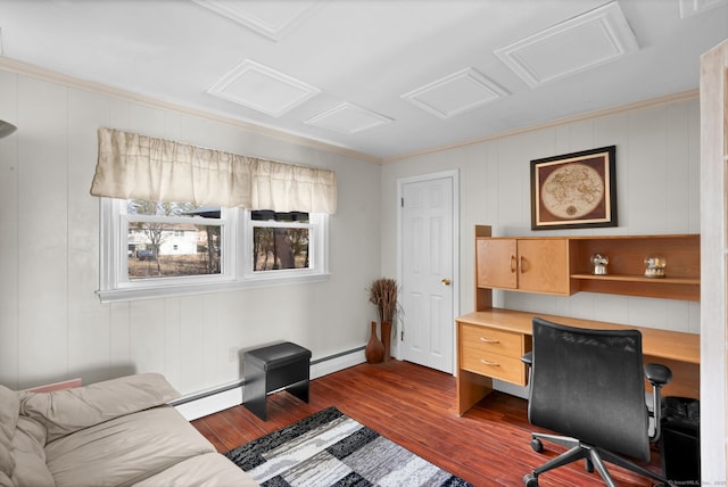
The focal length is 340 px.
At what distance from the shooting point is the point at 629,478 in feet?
6.59

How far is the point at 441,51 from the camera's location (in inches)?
74.0

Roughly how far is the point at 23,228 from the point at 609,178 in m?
4.00

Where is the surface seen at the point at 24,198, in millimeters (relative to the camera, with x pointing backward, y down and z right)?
(-2039, -269, -2032)

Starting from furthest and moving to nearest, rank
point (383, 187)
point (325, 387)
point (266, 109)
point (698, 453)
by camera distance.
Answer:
point (383, 187) > point (325, 387) > point (266, 109) > point (698, 453)

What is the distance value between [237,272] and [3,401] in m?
1.57

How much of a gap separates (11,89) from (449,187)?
3.40m

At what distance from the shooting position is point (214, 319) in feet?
9.26

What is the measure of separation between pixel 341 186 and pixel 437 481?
282 centimetres

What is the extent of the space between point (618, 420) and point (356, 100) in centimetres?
250

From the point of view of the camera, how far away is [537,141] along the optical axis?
9.92 ft

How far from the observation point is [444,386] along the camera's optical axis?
333cm

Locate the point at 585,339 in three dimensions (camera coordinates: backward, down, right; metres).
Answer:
(-1.76, 0.50, 1.14)

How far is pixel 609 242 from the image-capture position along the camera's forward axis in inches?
106

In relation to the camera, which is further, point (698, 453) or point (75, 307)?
point (75, 307)

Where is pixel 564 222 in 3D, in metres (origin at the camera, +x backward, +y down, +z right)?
(-2.85, -0.18, 1.68)

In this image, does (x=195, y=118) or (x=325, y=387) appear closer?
(x=195, y=118)

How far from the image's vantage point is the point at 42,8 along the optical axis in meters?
1.53

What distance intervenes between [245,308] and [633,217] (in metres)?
3.20

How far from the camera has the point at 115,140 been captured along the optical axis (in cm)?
232

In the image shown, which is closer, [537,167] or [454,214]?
[537,167]

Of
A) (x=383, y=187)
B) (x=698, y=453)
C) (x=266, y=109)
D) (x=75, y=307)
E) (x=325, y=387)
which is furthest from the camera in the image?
(x=383, y=187)

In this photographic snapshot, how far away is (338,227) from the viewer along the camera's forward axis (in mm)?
3787
